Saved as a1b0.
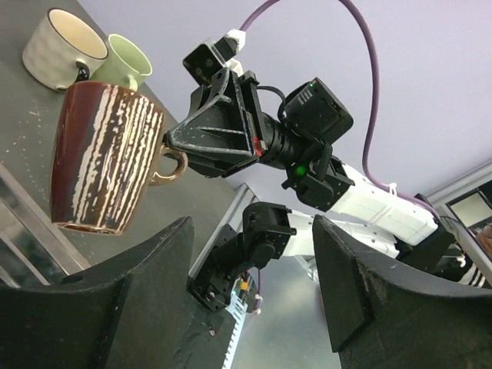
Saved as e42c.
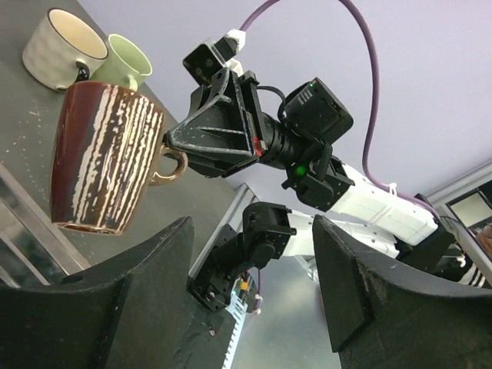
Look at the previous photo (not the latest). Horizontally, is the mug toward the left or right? left
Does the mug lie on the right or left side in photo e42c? left
